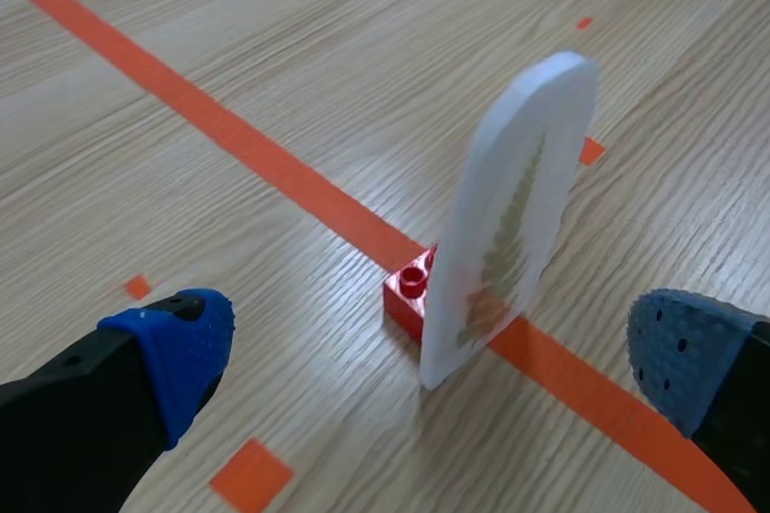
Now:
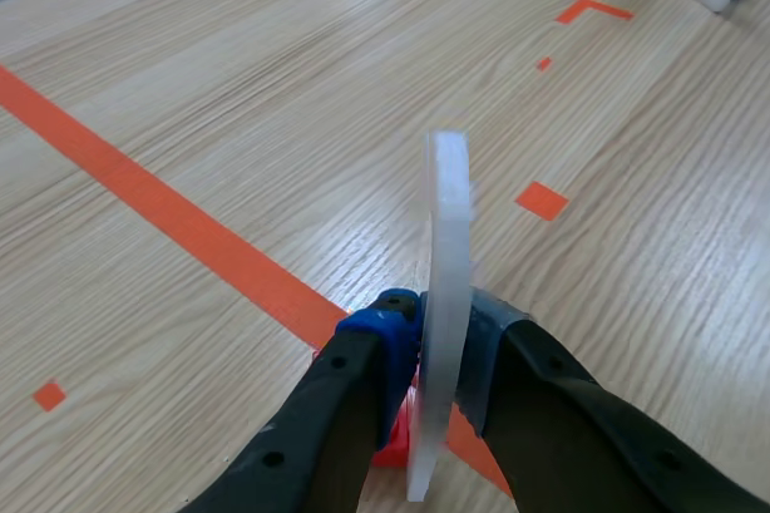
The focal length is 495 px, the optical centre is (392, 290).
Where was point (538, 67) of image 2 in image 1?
[579, 25]
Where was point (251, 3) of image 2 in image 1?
out of view
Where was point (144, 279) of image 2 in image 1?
[217, 193]
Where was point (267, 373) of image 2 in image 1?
[333, 279]
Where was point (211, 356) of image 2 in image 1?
[282, 263]
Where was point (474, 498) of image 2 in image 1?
[518, 391]
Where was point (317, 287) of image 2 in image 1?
[376, 210]
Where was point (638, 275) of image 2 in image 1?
[667, 217]
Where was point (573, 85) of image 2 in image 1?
[613, 44]
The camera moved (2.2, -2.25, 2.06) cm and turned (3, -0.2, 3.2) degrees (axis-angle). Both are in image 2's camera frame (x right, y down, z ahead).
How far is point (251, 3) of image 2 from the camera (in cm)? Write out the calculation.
Match in image 1: out of view, so can't triangulate
Depth ≈ 33.3 cm
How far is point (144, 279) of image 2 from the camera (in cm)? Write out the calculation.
Match in image 1: (217, 193)
Lens distortion: small
Corrected for the turn = (217, 193) rotated by (-3, 0.2, -3.2) degrees = (216, 229)
Shift in x = 216 − 144 = 72 px
Pixels from centre = 216 − 392 = -176 px
Depth = (focal length × move right − pixels from centre × move ahead) / shift = (495 × 2.2 − (-176) × 2.06) / 72 = (1089 − (-362.56)) / 72 = 1451.56 / 72 = 20.2 cm
